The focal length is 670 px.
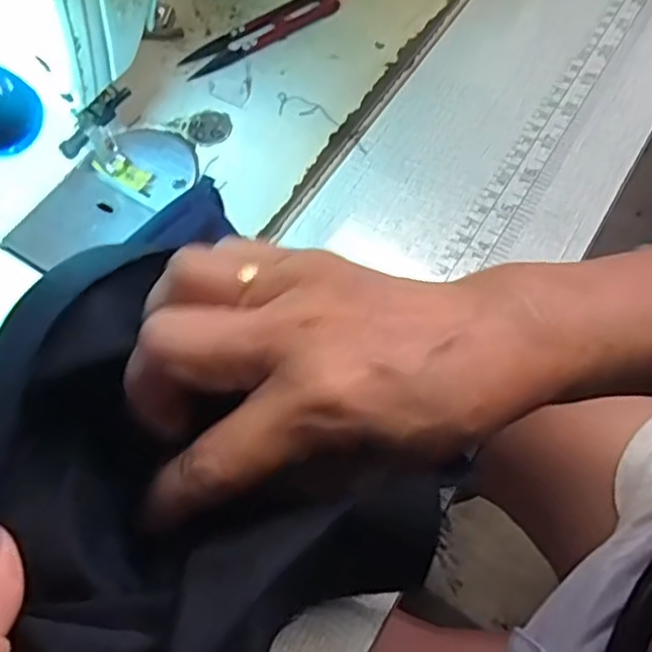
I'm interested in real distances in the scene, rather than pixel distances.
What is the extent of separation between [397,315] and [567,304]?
6.1 cm

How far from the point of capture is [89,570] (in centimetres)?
19.2

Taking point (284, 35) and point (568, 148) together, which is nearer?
point (568, 148)

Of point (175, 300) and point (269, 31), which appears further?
point (269, 31)

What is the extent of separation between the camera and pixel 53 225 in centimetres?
32.8

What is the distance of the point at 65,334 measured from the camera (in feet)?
0.624

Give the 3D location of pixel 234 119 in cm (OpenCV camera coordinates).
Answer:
(-5.0, -11.1, 35.3)

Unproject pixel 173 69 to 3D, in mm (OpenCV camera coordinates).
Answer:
(-87, -147, 372)

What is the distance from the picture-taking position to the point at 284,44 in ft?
1.231

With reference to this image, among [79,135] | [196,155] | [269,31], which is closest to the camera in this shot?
[79,135]

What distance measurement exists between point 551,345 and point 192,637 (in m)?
0.138

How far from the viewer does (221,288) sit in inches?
7.61

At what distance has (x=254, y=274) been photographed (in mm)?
198

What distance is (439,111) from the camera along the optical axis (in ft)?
1.155

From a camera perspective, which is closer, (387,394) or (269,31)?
(387,394)

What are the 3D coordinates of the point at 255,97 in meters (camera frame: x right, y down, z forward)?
(-0.039, -0.125, 0.358)

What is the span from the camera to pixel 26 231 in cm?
32.7

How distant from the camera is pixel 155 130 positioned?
352 mm

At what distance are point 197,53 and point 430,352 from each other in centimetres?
26.1

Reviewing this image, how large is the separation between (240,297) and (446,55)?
244 millimetres

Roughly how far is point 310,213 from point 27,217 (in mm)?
143

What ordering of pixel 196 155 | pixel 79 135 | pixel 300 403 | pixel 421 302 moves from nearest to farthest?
pixel 300 403
pixel 421 302
pixel 79 135
pixel 196 155

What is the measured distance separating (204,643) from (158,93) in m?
0.285
